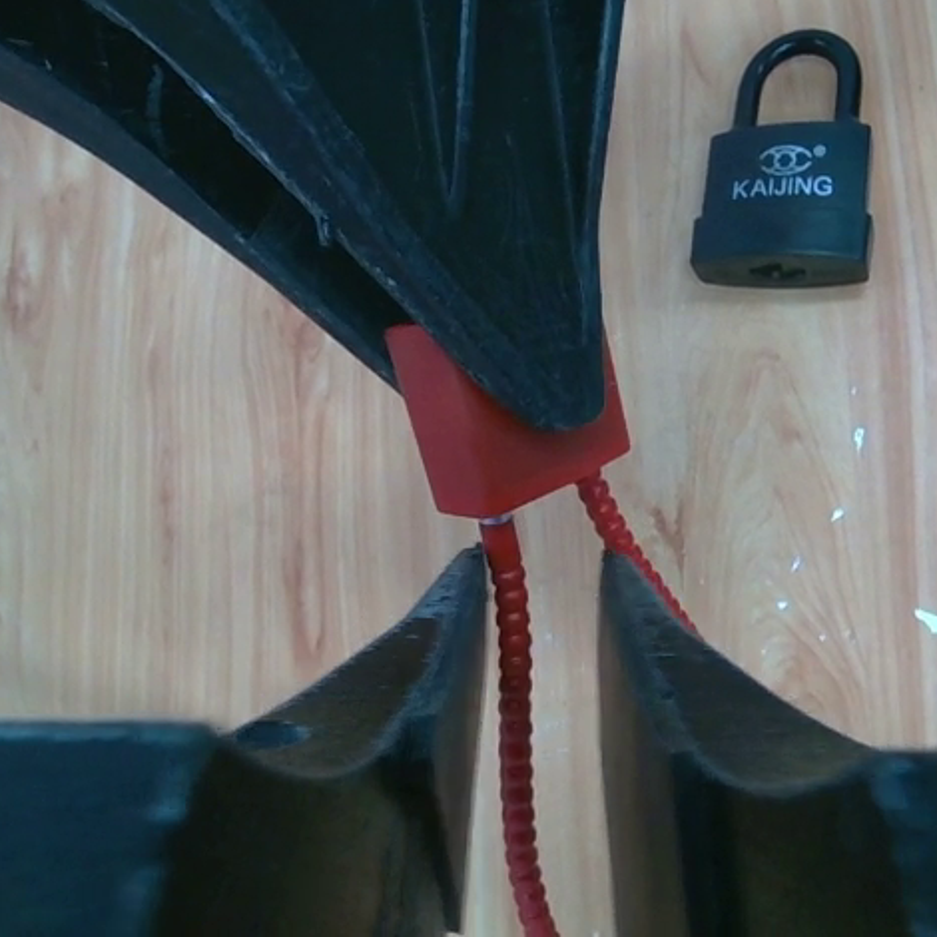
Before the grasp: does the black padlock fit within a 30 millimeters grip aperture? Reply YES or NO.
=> NO
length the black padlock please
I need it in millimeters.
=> Around 90 millimeters
